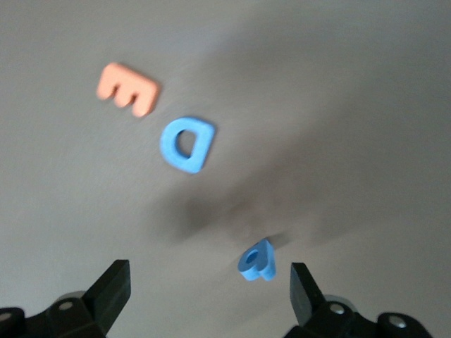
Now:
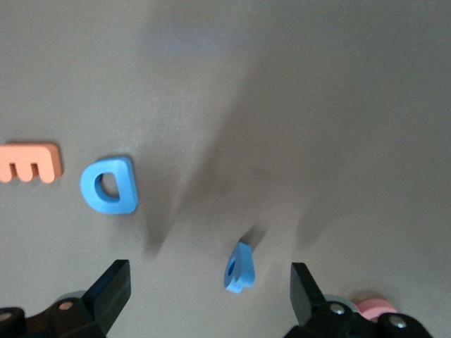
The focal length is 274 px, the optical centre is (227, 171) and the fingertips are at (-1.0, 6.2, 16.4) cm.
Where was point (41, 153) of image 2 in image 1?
[146, 88]
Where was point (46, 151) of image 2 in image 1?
[151, 88]
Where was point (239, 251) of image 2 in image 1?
[265, 246]
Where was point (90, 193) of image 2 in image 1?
[167, 142]
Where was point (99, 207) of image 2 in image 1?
[168, 156]
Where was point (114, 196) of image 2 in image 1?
[186, 153]
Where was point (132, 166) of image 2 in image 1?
[213, 136]
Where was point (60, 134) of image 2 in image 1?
[168, 78]
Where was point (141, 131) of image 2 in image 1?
[233, 109]
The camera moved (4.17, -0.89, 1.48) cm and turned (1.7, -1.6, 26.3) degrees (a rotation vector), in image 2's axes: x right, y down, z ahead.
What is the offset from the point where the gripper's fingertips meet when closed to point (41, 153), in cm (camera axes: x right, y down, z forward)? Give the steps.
Match in image 1: (146, 88)
Lens distortion: small
Corrected for the turn = (146, 88) rotated by (-1.7, 1.6, -26.3) degrees = (128, 139)
Shift in x = 128 - 41 = 87 px
Pixels from centre = 128 - 227 = -99 px
Depth = (focal length * move right - pixels from centre * move ahead) / shift = (274 * 4.17 - (-99) * 1.48) / 87 = (1142.58 - (-146.52)) / 87 = 1289.1 / 87 = 14.8 cm
Right of the camera ~ -10.2 cm
Down from the camera ~ -1.0 cm
Offset = (right, down, depth) - fingertips = (-10.2, -1.0, 14.8) - (-1.0, 6.2, 16.4) = (-9.2, -7.2, -1.6) cm
Between the fingers? no
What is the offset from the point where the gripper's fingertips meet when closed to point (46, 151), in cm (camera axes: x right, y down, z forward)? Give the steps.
Match in image 1: (151, 88)
Lens distortion: small
Corrected for the turn = (151, 88) rotated by (-1.7, 1.6, -26.3) degrees = (133, 137)
Shift in x = 133 - 46 = 87 px
Pixels from centre = 133 - 227 = -94 px
Depth = (focal length * move right - pixels from centre * move ahead) / shift = (274 * 4.17 - (-94) * 1.48) / 87 = (1142.58 - (-139.12)) / 87 = 1281.7 / 87 = 14.7 cm
Right of the camera ~ -9.9 cm
Down from the camera ~ -1.1 cm
Offset = (right, down, depth) - fingertips = (-9.9, -1.1, 14.7) - (-1.0, 6.2, 16.4) = (-8.9, -7.3, -1.7) cm
Between the fingers? no
